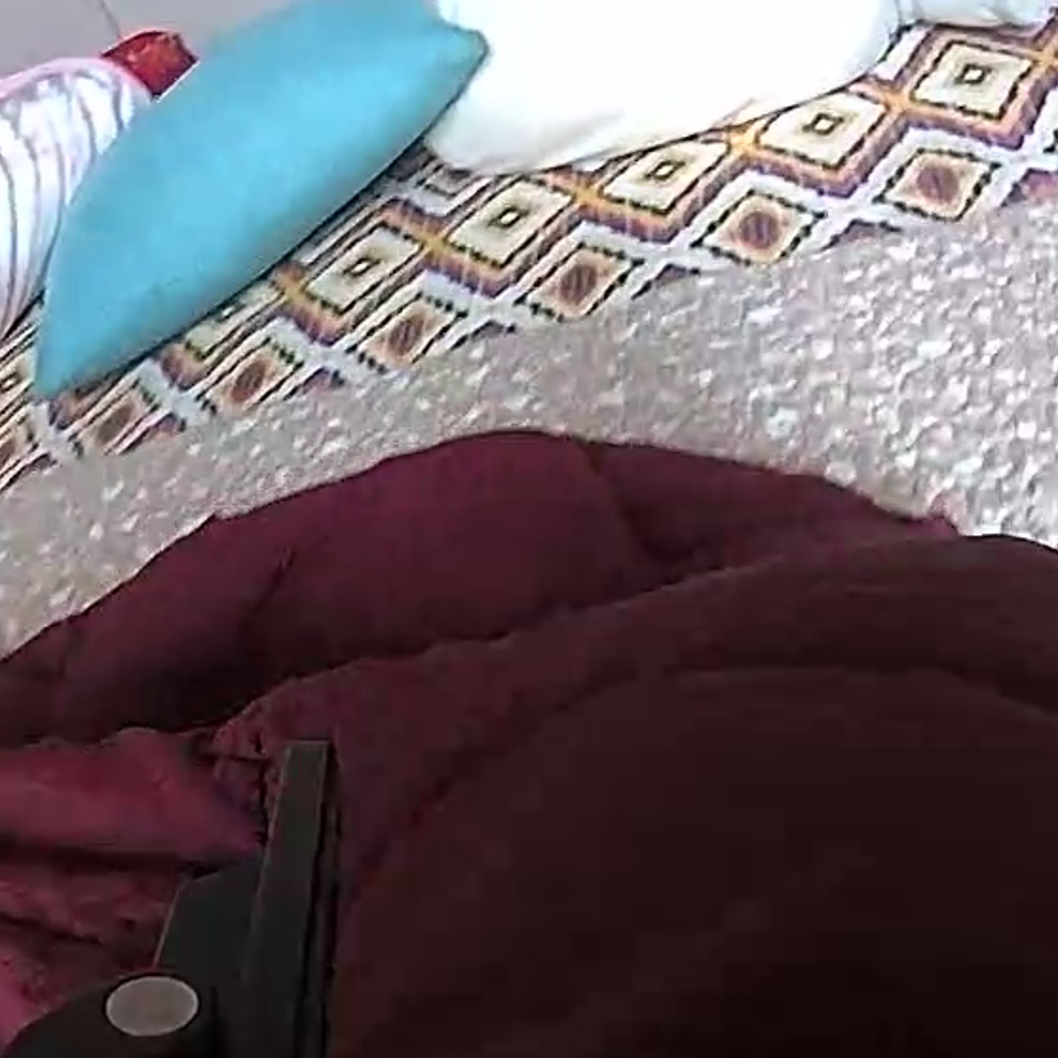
Depth-wise, of the white pillow at 669,25 and the tan spotted blanket at 992,386, the nearer is the tan spotted blanket.
The blue pillow at 232,177 is at a depth of 903 mm.
